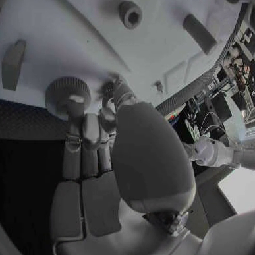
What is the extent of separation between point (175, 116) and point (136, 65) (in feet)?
6.031

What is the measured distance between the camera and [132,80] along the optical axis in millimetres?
131

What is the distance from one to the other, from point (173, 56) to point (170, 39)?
2.00 inches

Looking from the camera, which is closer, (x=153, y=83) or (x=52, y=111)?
(x=52, y=111)

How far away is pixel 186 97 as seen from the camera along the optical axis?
452mm

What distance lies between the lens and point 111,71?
9.9 centimetres

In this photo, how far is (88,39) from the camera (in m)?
0.055

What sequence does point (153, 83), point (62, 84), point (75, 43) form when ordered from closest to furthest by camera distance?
1. point (75, 43)
2. point (62, 84)
3. point (153, 83)

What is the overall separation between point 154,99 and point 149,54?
0.580 ft

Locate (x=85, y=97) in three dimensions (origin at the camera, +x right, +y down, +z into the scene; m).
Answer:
(-0.051, -0.029, 0.098)

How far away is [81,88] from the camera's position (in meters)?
0.087

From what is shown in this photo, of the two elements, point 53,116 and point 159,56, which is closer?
point 159,56

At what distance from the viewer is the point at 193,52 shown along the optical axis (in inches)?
4.50

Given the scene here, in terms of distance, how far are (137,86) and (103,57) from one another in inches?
3.43

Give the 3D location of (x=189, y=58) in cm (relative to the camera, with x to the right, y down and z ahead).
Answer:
(12.5, -10.7, 12.7)

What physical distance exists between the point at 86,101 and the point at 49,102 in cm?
4.7

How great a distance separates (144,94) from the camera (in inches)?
7.64

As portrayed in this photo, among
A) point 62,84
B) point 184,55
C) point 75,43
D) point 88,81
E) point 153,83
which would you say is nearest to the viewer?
point 75,43

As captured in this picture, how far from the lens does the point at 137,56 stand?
0.260 ft

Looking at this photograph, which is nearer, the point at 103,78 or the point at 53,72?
the point at 53,72

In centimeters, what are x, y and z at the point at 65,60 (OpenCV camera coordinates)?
(-5.8, -4.8, 5.9)

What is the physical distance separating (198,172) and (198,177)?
0.504 feet

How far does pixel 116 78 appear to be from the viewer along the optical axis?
0.370 feet
